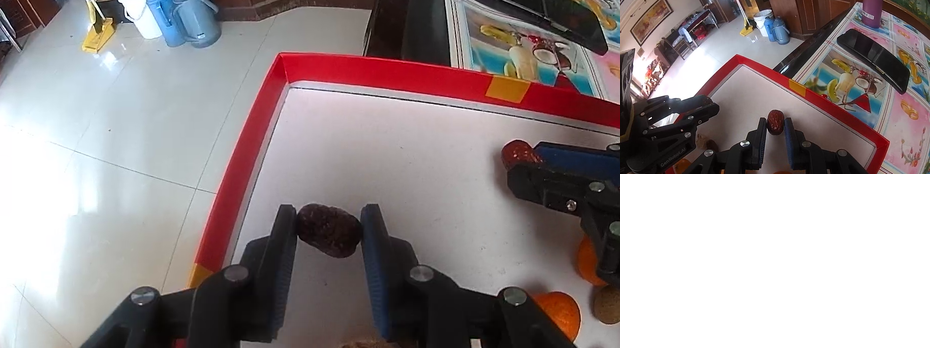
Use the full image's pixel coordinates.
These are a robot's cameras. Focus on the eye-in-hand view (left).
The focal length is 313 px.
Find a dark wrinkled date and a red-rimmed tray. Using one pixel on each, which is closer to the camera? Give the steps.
Dark wrinkled date: at (330, 231), depth ≈ 11.5 cm
Red-rimmed tray: at (250, 139), depth ≈ 15.3 cm
Depths: 11.5 < 15.3
Answer: dark wrinkled date
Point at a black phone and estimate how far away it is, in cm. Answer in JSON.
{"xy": [536, 6], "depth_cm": 23.4}
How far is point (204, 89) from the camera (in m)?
1.253
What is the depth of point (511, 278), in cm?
11.9
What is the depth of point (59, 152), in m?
1.150
